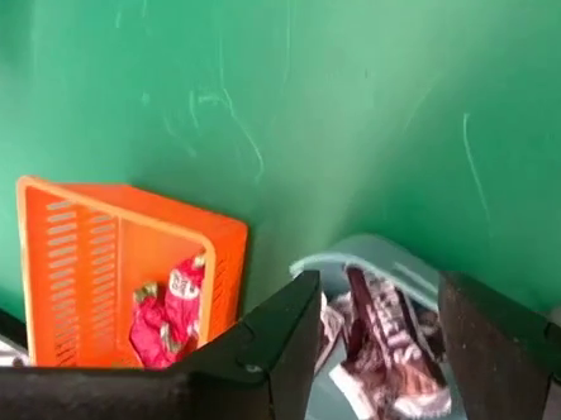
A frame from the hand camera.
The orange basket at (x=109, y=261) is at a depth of 10.8 in.
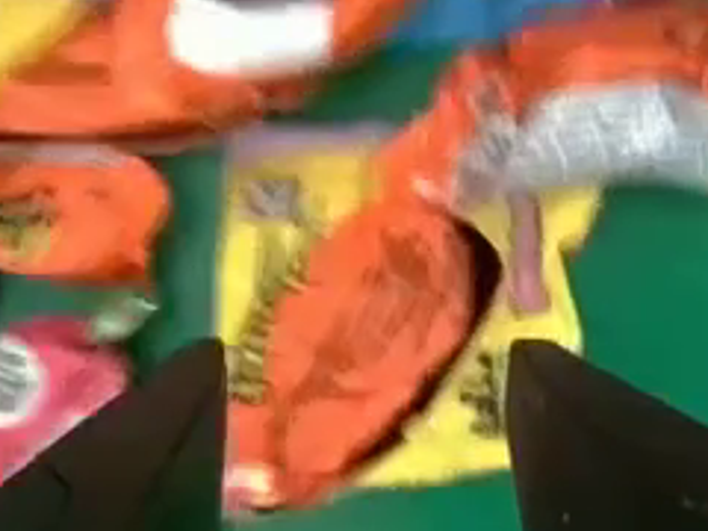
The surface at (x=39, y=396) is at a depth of 7.4 in.
